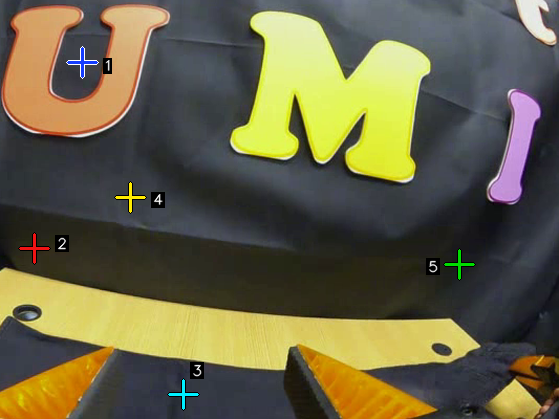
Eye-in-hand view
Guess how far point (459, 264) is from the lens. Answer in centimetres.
69.5 cm
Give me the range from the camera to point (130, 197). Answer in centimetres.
51.2 cm
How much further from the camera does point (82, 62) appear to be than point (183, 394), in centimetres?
8.7 cm
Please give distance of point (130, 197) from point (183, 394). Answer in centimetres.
35.9 cm
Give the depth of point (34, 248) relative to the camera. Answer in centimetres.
51.7 cm
